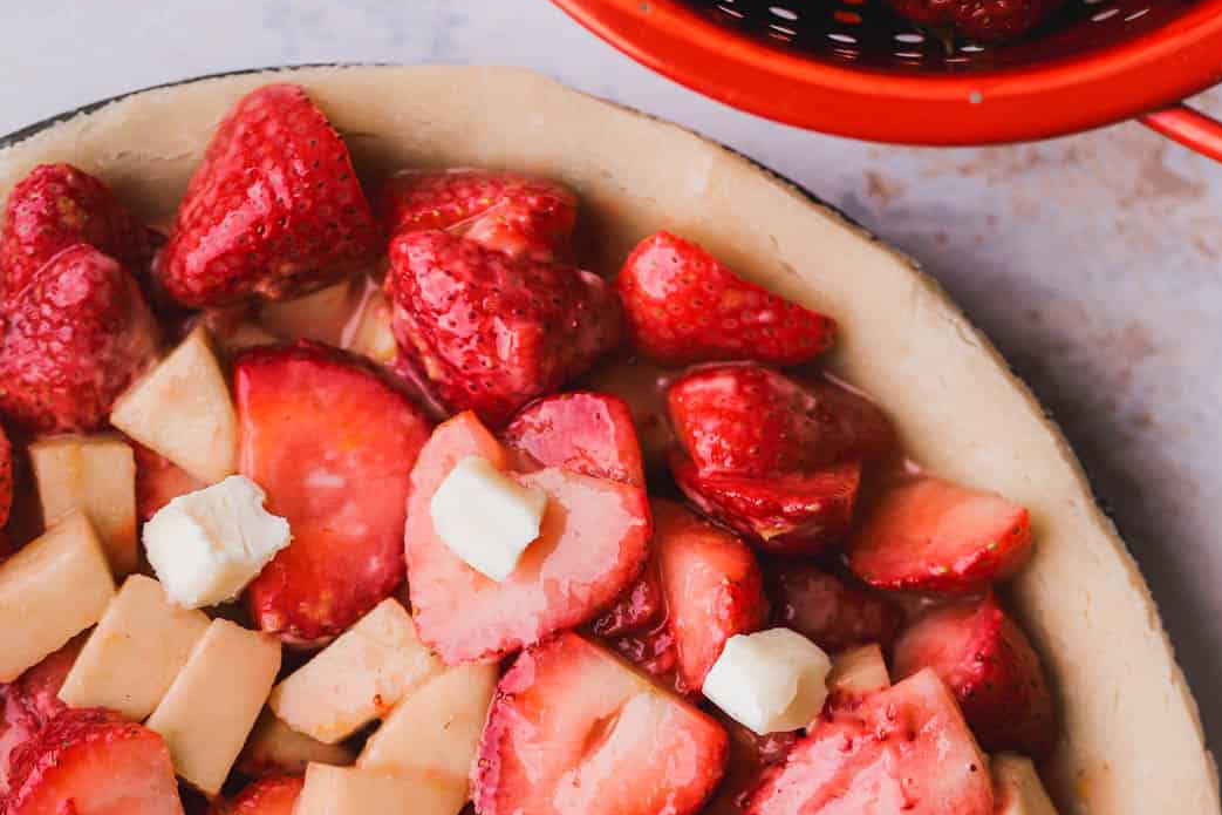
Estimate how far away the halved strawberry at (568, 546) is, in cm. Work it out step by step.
Edges: (470, 413), (470, 663)
Real span ≈ 3.6 cm
Span in pixels = 663 − 413 = 250 px
Focal length ≈ 5090 px
Depth = focal length × real span / span in pixels = 5090 × 3.6 / 250 = 73.3 cm
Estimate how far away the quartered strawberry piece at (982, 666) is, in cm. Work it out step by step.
Edges: (914, 619), (1052, 730)
Real span ≈ 2.5 cm
Span in pixels = √((1052 − 914)² + (730 − 619)²) = 177 px
Depth = focal length × real span / span in pixels = 5090 × 2.5 / 177 = 71.9 cm
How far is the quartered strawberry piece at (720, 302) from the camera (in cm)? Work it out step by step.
Edges: (625, 258), (813, 363)
Real span ≈ 3.1 cm
Span in pixels = √((813 − 625)² + (363 − 258)²) = 215 px
Depth = focal length × real span / span in pixels = 5090 × 3.1 / 215 = 73.4 cm
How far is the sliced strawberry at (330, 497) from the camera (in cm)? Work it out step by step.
Edges: (294, 346), (317, 647)
Real span ≈ 4.3 cm
Span in pixels = √((317 − 294)² + (647 − 346)²) = 302 px
Depth = focal length × real span / span in pixels = 5090 × 4.3 / 302 = 72.5 cm
